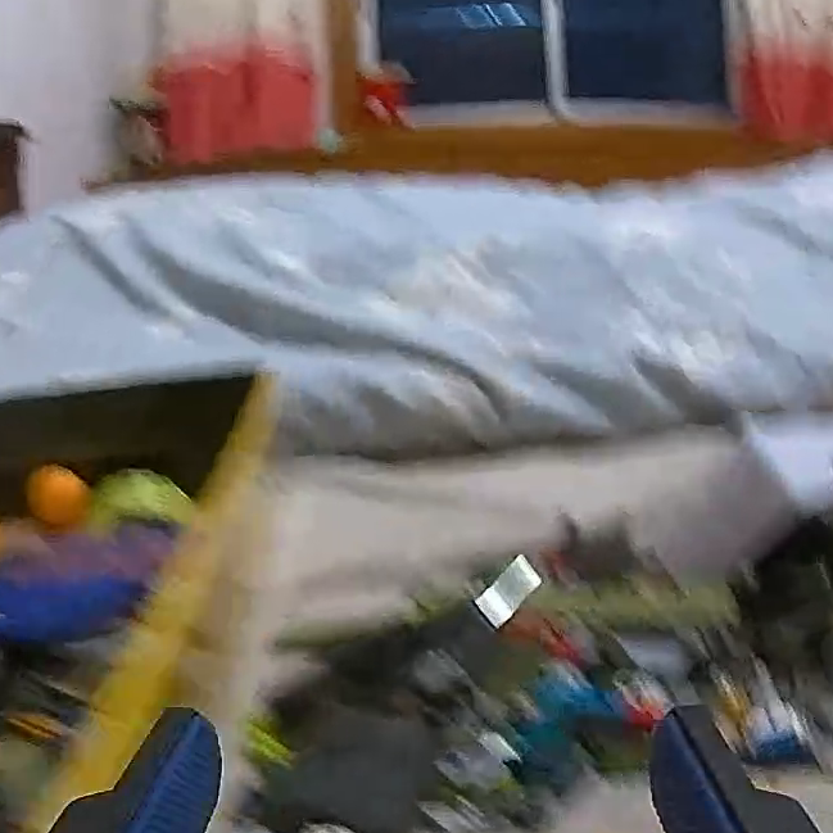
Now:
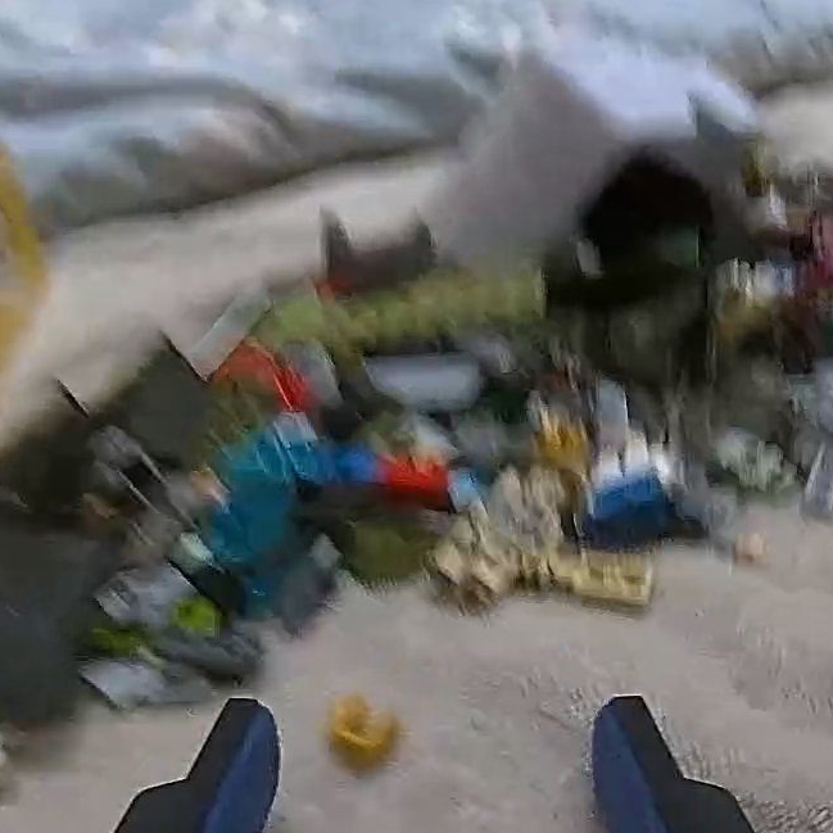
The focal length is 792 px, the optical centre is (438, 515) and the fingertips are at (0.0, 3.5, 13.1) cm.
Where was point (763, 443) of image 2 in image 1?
out of view
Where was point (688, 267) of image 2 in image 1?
[819, 588]
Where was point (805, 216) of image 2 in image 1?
out of view
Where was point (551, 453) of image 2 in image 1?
[729, 708]
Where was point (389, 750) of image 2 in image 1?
out of view
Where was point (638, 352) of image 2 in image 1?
[781, 644]
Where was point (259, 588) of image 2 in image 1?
[544, 772]
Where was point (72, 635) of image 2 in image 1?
[419, 786]
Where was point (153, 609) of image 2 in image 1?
[479, 777]
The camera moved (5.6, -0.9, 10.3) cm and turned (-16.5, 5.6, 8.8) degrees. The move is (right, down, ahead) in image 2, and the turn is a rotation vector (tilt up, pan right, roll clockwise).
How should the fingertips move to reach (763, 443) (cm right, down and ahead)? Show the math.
Same point in image 1: out of view, so can't triangulate
Depth by eye: about 18.9 cm
Right of the camera: about 8.3 cm
Down from the camera: about -1.8 cm
Offset = (right, down, depth) - fingertips = (8.3, -1.8, 18.9) - (0.0, 3.5, 13.1) = (8.3, -5.3, 5.8) cm
Between the fingers? no
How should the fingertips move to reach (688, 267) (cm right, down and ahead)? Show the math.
Same point in image 1: (819, 588)
Lens distortion: too large to triangulate
Depth by eye: about 21.2 cm
Right of the camera: about 7.2 cm
Down from the camera: about -7.1 cm
Offset = (right, down, depth) - fingertips = (7.2, -7.1, 21.2) - (0.0, 3.5, 13.1) = (7.2, -10.6, 8.1) cm
Between the fingers? no
